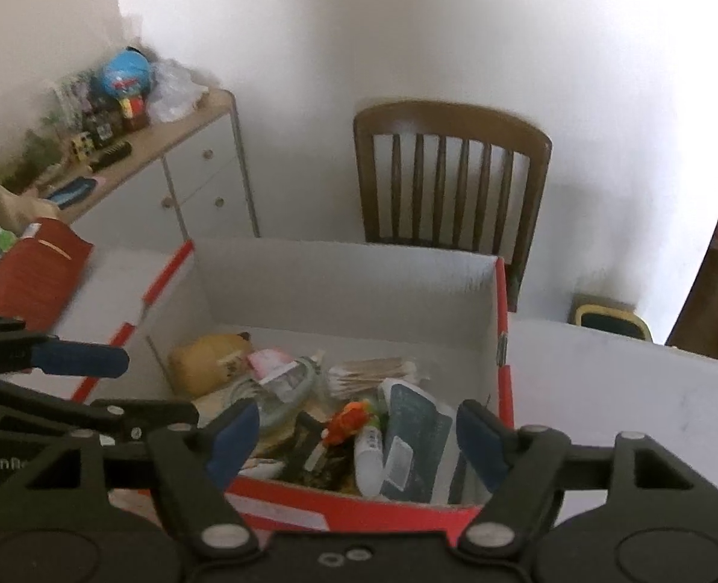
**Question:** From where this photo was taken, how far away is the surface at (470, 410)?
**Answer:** About 0.121 m.

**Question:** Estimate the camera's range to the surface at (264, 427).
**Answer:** About 0.309 m.

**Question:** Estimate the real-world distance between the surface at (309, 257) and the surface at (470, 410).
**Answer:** About 0.274 m.

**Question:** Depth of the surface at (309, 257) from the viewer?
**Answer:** About 0.378 m.

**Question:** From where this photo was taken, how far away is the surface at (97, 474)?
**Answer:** About 0.066 m.

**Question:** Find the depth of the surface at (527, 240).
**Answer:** About 0.982 m.

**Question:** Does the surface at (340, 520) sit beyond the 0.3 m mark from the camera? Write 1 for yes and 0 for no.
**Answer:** 0

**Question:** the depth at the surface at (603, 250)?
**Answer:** About 1.035 m.

